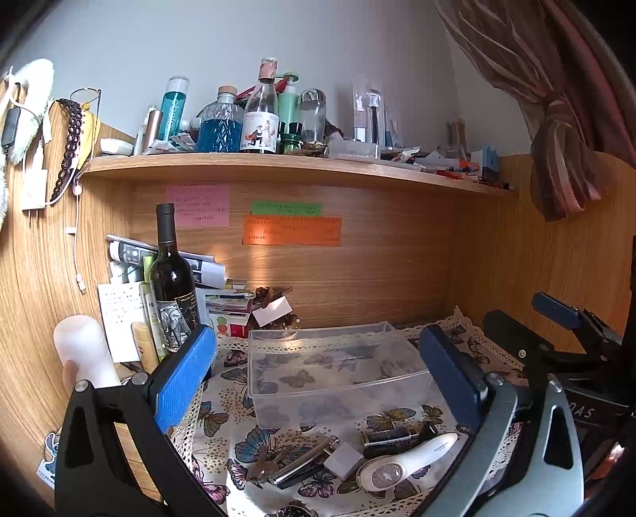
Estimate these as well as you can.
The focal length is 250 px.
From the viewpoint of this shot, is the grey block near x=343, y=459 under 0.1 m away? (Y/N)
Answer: N
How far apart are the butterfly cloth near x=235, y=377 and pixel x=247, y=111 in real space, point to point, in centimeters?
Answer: 40 cm
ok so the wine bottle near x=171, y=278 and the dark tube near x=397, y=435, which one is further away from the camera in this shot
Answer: the wine bottle
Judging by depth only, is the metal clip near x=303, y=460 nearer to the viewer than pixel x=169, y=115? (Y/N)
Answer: Y
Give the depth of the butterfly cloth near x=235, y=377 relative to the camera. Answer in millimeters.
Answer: 347 mm
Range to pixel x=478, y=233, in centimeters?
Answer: 48 cm
